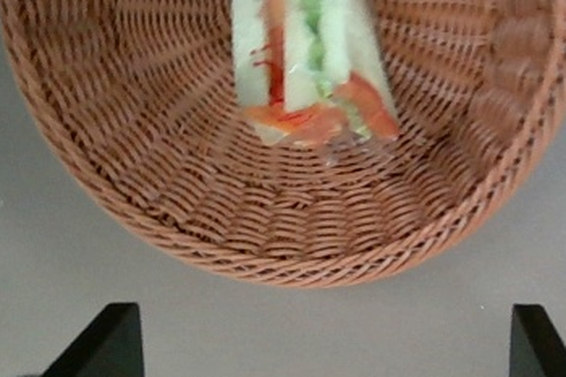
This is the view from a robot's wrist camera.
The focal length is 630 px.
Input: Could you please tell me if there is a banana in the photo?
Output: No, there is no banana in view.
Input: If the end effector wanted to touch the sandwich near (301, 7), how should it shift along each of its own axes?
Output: 1.7 cm to the left / 7.8 cm up / 9.8 cm forward
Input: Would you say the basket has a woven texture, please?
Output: Yes, the basket is clearly woven.
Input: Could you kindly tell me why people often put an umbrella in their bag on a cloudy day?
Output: They want to stay dry in case it rains.
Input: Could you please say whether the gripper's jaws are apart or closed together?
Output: Apart
